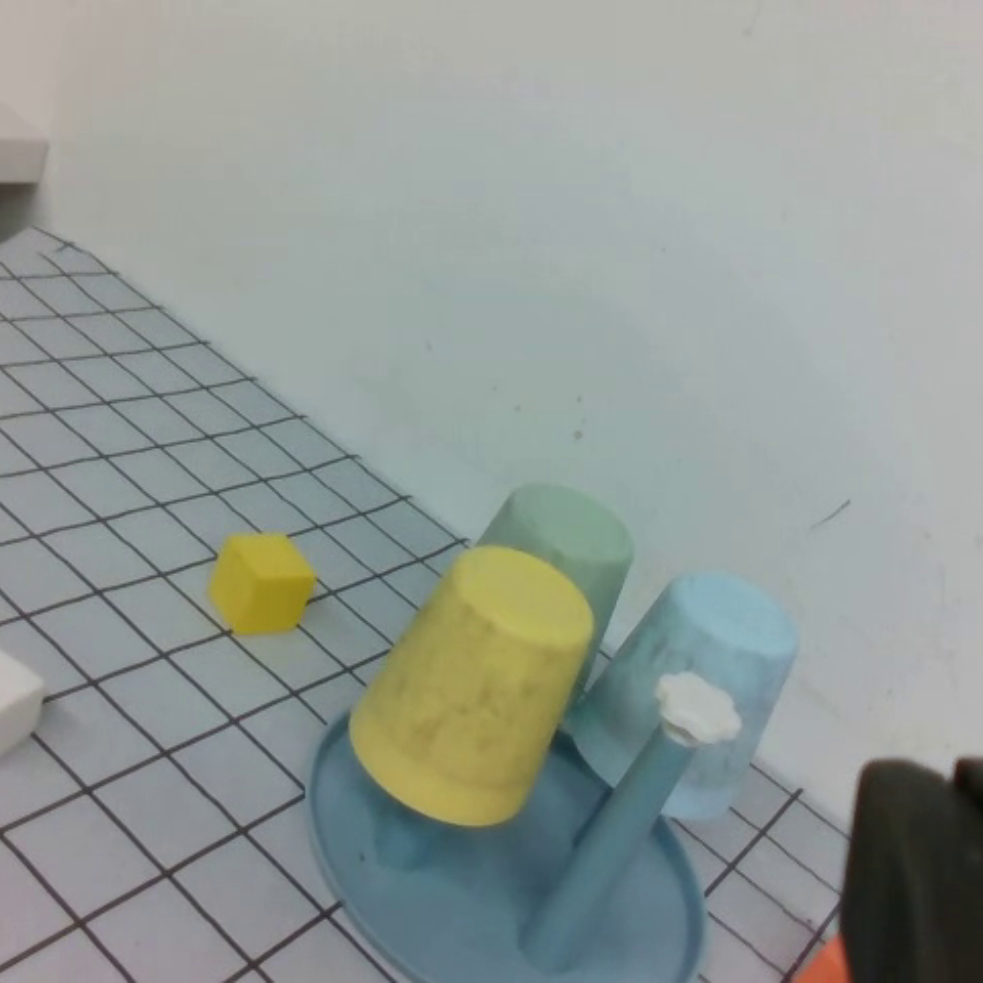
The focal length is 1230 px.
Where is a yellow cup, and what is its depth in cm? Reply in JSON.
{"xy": [459, 715], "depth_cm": 37.3}
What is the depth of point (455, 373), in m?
0.66
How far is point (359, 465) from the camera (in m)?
0.69
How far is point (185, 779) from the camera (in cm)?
44.9
